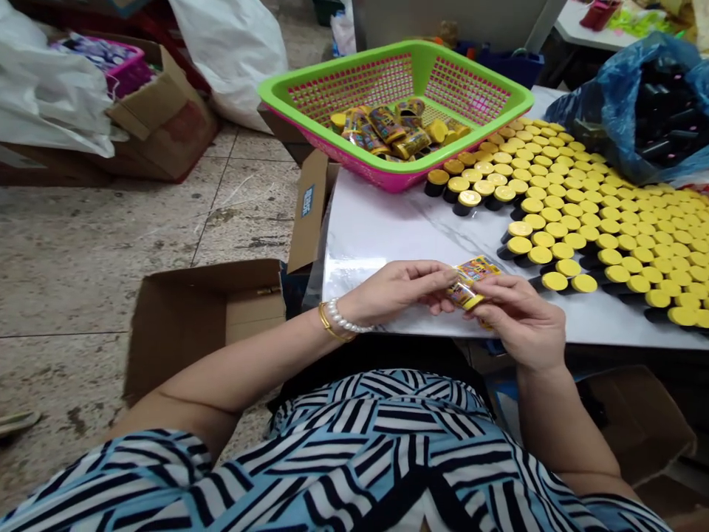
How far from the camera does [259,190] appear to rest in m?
1.30

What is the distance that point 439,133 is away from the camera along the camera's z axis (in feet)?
1.12

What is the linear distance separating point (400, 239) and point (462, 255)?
94mm

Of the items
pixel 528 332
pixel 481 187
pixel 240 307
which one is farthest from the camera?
pixel 240 307

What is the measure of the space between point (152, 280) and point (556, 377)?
38.77 inches

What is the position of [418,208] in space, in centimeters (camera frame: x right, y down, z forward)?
(9.9, -11.9, 35.6)

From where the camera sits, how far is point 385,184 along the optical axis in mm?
354

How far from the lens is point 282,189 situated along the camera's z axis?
1281 millimetres

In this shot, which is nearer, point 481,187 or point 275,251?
point 481,187

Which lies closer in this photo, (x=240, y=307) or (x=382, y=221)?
(x=382, y=221)

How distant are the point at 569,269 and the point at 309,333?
330 millimetres

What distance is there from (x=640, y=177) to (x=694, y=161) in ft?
0.26

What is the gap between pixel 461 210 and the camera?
340mm

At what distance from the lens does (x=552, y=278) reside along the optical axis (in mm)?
253

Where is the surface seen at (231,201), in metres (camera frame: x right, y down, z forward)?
(-0.545, -0.399, 1.305)

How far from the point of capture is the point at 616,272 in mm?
245

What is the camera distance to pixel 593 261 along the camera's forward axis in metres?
0.29

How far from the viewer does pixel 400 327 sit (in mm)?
291

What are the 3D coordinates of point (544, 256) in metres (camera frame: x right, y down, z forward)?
(0.246, -0.017, 0.261)

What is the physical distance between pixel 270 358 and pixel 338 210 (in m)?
0.25

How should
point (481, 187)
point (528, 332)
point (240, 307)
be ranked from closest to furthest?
point (528, 332) < point (481, 187) < point (240, 307)

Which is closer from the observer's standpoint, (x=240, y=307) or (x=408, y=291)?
(x=408, y=291)

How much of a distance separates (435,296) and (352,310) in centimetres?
9.1
